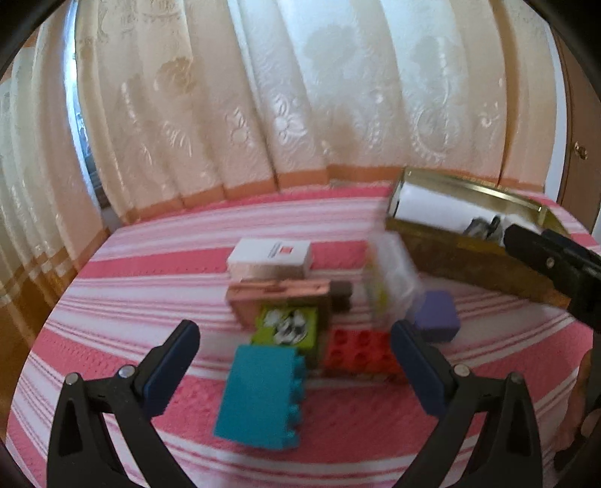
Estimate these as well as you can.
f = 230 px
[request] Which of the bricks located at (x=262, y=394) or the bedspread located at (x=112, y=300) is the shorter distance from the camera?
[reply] the bricks
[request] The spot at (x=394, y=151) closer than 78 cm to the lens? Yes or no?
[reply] yes
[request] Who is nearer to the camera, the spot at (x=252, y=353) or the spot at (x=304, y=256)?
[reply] the spot at (x=252, y=353)
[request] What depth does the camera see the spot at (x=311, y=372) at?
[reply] approx. 14.6 cm
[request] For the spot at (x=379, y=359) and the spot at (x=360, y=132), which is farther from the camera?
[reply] the spot at (x=360, y=132)
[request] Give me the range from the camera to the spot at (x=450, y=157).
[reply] approx. 34.0 cm
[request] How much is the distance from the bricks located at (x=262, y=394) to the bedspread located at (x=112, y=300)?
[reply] approx. 25.0 cm
